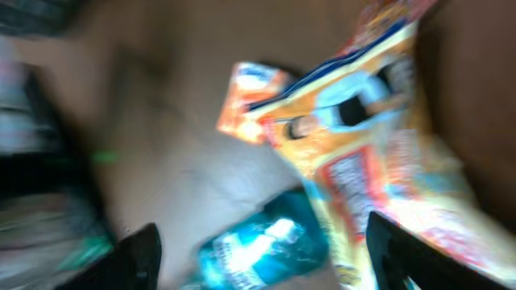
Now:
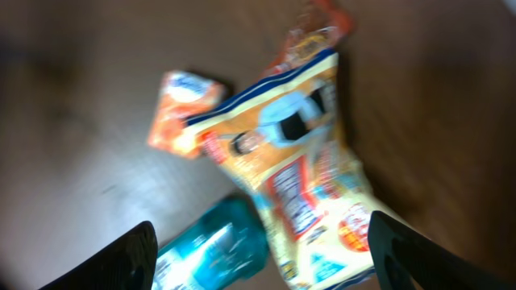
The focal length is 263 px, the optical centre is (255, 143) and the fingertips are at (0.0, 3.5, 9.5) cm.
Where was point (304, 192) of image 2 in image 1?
[370, 189]
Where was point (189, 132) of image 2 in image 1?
[250, 118]
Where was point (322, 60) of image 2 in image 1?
[395, 32]
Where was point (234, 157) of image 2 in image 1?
[288, 142]
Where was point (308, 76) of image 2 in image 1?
[375, 53]
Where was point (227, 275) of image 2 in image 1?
[284, 269]
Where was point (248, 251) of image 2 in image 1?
[307, 248]
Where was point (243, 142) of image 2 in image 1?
[297, 127]
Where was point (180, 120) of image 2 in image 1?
[245, 107]
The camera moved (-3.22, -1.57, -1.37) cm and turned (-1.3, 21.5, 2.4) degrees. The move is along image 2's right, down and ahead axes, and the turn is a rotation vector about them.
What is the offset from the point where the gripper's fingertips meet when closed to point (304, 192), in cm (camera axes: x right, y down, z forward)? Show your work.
In image 1: (370, 189)
Lens distortion: small
Corrected for the turn = (370, 189) rotated by (1.3, -21.5, -2.4) degrees = (266, 177)
Disparity in x = 266 - 304 = -38 px
Pixels from centre = 266 - 255 = 11 px
Depth = (focal length × move right - pixels from centre × move ahead) / disparity = (263 × (-3.22) - 11 × (-1.37)) / (-38) = (-846.86 - (-15.07)) / (-38) = -831.79 / (-38) = 21.9 cm
Right of the camera = (x - centre x) × depth / focal length = (304 - 255) × 21.9 / 263 = 4.1 cm
Down from the camera = (y - centre y) × depth / focal length = (192 - 143) × 21.9 / 263 = 4.1 cm
From the fingertips = (right, down, depth) - fingertips = (4.1, 4.1, 21.9) - (0.0, 3.5, 9.5) = (4.1, 0.6, 12.4) cm
If I closed now, would that point be between the fingertips? no
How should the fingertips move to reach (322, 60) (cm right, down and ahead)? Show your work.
In image 1: (395, 32)
Lens distortion: small
Corrected for the turn = (395, 32) rotated by (1.3, -21.5, -2.4) degrees = (282, 34)
Disparity in x = 282 - 322 = -40 px
Pixels from centre = 282 - 255 = 27 px
Depth = (focal length × move right - pixels from centre × move ahead) / disparity = (263 × (-3.22) - 27 × (-1.37)) / (-40) = (-846.86 - (-36.99)) / (-40) = -809.87 / (-40) = 20.2 cm
Right of the camera = (x - centre x) × depth / focal length = (322 - 255) × 20.2 / 263 = 5.1 cm
Down from the camera = (y - centre y) × depth / focal length = (60 - 143) × 20.2 / 263 = -6.4 cm
From the fingertips = (right, down, depth) - fingertips = (5.1, -6.4, 20.2) - (0.0, 3.5, 9.5) = (5.1, -9.9, 10.7) cm
If I closed now, would that point be between the fingertips? no
